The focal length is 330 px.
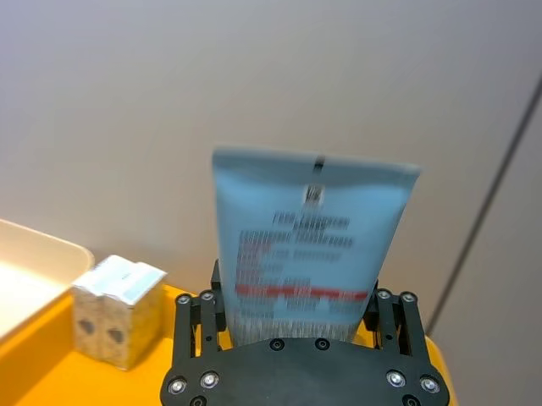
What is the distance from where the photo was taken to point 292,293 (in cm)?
13.4

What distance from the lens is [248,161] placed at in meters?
0.116

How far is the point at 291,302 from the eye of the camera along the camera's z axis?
0.445 ft

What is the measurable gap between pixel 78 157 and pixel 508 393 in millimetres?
526

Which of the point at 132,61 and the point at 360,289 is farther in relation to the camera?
the point at 132,61

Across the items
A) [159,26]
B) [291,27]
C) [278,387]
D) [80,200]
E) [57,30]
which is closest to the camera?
[278,387]

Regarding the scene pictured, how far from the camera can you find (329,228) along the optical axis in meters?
0.124

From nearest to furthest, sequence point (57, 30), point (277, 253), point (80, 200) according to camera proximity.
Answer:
point (277, 253) → point (57, 30) → point (80, 200)

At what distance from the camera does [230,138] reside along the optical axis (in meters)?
0.320

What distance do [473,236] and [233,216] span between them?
252mm

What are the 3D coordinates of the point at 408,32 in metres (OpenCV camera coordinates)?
(0.102, -0.128, 0.247)

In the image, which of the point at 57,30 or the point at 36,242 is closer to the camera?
the point at 57,30

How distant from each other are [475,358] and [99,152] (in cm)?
45.2

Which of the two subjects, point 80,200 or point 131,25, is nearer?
point 131,25

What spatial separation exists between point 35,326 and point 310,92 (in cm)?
34.1

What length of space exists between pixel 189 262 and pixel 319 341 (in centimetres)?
29.3

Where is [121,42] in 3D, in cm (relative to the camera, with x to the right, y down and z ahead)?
(-14.4, -15.4, 31.6)

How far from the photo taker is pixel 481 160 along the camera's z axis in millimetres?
264

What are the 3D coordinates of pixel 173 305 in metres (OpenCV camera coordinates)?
(-0.118, 0.123, 0.395)

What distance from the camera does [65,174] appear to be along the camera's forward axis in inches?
15.63

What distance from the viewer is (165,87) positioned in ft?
1.049

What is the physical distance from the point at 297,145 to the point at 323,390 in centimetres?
22.9

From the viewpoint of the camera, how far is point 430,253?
0.305 meters
